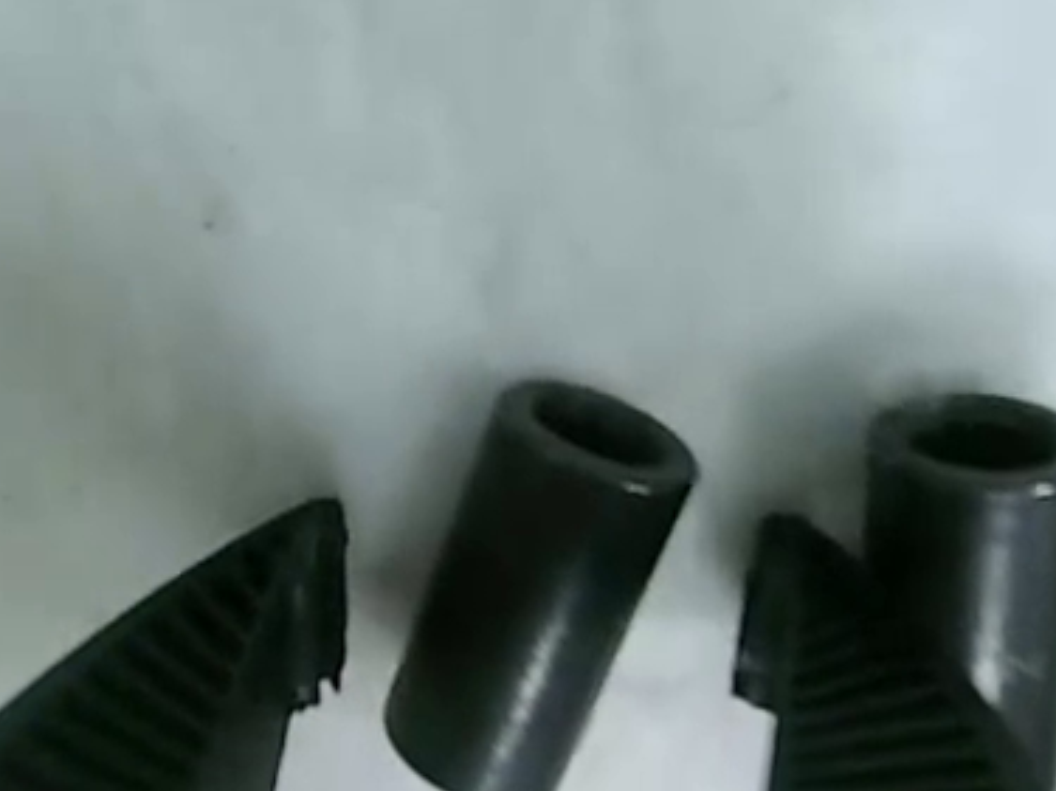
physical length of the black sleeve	0.040 m
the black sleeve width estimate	0.019 m
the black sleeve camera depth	0.115 m
